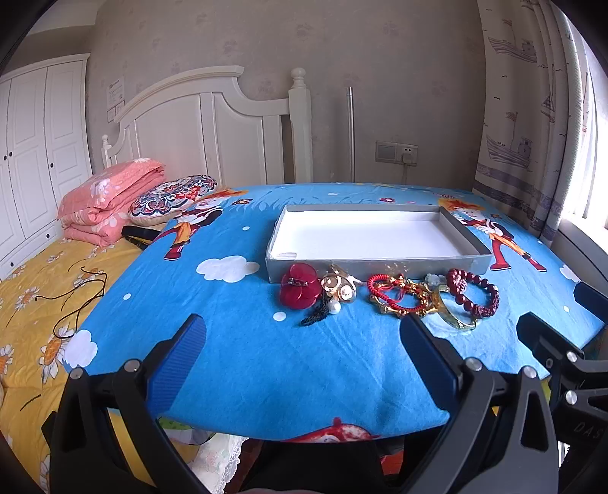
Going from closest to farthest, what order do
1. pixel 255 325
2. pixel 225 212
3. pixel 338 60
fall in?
pixel 255 325
pixel 225 212
pixel 338 60

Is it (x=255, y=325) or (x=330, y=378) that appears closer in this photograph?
(x=330, y=378)

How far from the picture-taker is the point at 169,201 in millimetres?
676

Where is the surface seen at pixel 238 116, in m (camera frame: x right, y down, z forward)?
(-0.279, -0.583, 0.872)

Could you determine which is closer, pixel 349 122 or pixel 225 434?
pixel 225 434

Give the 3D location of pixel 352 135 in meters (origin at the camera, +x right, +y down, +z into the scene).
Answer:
(0.181, -0.422, 0.778)

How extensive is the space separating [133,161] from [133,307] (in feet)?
3.523

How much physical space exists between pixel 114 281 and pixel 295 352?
0.640m

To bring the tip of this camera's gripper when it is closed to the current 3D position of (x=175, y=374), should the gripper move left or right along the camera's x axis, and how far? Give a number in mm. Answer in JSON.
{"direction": "left", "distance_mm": 51}

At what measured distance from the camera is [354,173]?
0.853 m

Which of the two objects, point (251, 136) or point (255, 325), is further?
point (251, 136)

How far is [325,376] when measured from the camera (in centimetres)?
16.5

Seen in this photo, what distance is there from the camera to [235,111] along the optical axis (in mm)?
864

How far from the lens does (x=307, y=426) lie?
5.06 inches

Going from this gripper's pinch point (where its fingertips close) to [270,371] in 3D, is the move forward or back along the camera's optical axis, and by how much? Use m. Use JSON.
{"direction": "forward", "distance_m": 0.040}

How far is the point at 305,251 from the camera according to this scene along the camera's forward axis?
32.1cm

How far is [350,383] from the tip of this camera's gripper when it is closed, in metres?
0.081

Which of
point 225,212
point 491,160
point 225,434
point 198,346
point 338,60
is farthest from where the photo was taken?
point 338,60

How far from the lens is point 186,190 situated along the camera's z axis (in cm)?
72.2

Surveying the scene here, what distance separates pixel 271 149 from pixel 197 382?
930mm

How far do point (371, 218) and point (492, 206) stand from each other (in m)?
0.436

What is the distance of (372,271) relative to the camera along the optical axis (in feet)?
0.826

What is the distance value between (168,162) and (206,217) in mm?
919

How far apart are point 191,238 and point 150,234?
41.4 centimetres

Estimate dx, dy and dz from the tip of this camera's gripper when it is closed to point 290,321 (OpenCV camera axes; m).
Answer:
(-0.012, 0.033, 0.087)

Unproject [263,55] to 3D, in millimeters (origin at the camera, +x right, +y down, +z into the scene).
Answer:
(-172, -847, 747)

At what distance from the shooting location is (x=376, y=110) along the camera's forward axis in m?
0.775
